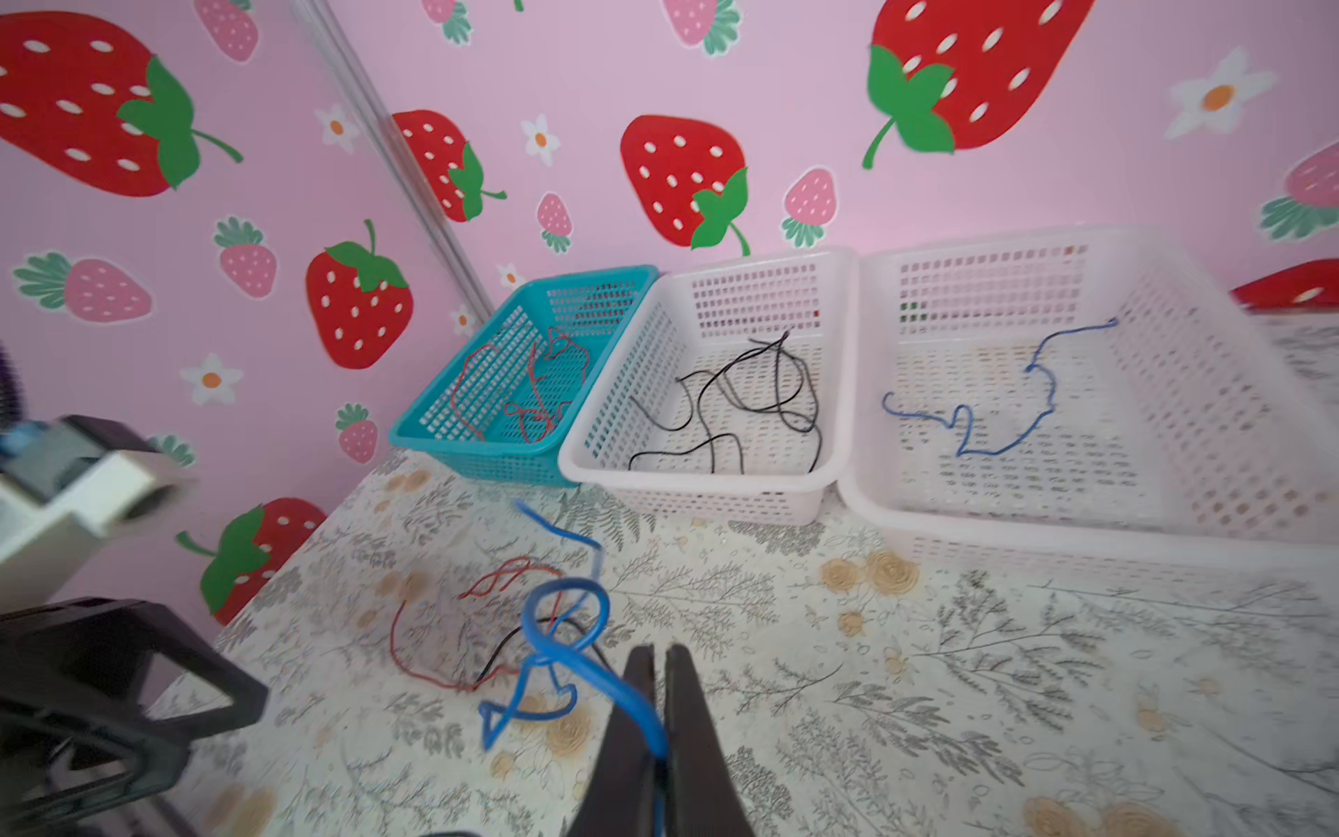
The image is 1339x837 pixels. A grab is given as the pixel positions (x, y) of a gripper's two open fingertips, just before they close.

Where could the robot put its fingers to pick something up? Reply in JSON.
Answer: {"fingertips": [[529, 688], [529, 743]]}

